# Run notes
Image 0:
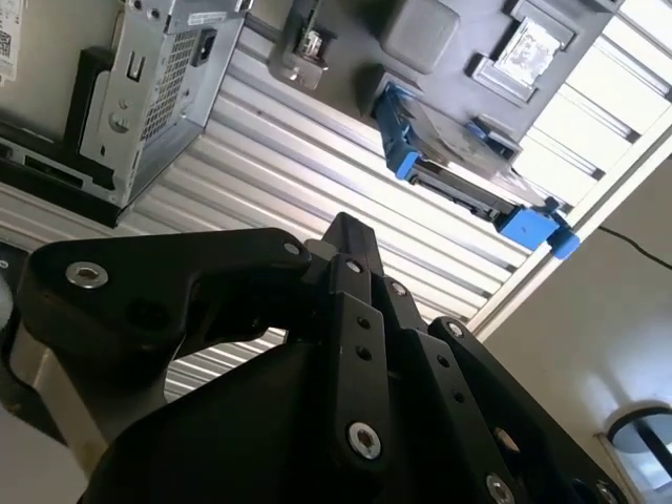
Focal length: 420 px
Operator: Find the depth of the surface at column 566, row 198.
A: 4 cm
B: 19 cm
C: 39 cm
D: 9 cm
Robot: C
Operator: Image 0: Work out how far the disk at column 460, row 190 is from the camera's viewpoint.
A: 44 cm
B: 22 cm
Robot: B
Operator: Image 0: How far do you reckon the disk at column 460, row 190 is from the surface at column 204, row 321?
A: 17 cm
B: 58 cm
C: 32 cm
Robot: A
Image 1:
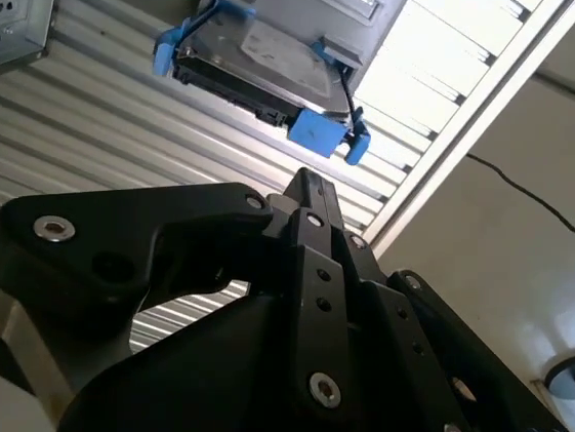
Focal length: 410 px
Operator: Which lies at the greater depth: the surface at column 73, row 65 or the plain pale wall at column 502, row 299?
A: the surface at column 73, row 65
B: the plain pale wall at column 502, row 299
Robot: B
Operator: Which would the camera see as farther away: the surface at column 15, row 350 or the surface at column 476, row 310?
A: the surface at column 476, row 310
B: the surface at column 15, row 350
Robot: A
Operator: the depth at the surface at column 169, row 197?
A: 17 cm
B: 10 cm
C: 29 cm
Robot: B
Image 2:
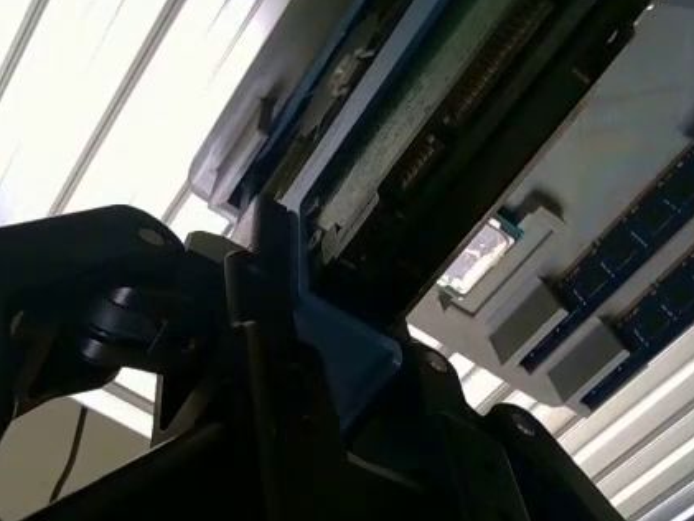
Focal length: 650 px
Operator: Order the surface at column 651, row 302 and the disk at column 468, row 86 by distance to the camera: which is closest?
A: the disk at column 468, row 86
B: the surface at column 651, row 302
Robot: A
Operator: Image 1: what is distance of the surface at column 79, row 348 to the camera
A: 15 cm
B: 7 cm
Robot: B
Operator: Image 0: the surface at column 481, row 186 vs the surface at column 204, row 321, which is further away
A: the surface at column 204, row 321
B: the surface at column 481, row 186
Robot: B
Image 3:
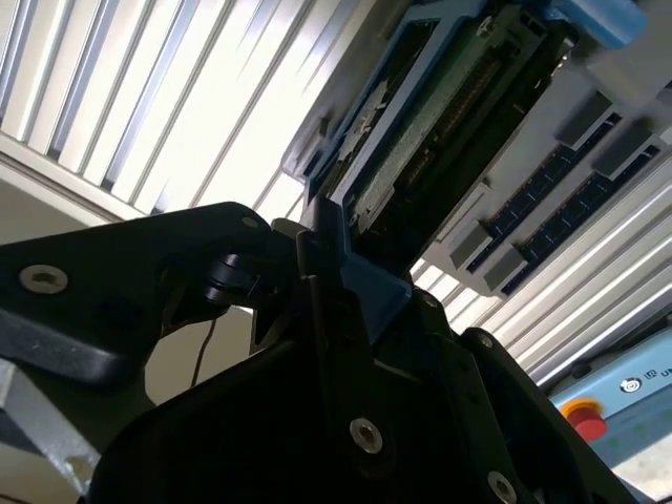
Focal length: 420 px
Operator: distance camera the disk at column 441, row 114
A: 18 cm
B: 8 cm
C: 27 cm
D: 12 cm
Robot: D
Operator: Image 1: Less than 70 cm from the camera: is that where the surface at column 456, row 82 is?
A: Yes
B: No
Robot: A
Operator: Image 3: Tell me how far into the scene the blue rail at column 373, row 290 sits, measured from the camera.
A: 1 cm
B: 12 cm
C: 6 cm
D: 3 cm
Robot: B
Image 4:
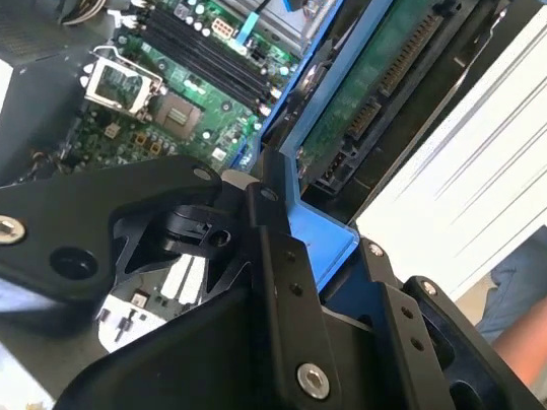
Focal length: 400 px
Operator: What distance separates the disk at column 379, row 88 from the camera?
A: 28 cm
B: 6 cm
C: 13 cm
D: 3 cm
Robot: C
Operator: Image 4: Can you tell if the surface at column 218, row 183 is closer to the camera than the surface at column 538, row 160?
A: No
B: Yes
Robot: B
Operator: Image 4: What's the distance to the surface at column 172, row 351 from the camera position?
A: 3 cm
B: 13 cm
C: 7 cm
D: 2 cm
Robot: C
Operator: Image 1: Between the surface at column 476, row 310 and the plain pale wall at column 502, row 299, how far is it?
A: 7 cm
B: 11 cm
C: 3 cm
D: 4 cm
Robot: B
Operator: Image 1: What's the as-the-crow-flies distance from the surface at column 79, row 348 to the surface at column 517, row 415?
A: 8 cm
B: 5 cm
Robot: A
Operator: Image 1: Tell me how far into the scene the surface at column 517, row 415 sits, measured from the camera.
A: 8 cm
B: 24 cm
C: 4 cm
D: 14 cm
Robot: A
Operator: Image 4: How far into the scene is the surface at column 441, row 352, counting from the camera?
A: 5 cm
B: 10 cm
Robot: B
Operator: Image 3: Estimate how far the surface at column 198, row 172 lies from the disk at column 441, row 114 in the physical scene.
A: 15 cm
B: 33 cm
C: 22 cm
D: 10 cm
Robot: C
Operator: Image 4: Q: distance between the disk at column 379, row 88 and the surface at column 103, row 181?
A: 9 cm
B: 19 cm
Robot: A
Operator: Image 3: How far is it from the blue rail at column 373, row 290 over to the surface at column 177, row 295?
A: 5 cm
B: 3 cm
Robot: A
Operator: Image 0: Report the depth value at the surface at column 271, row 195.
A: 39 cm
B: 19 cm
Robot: A
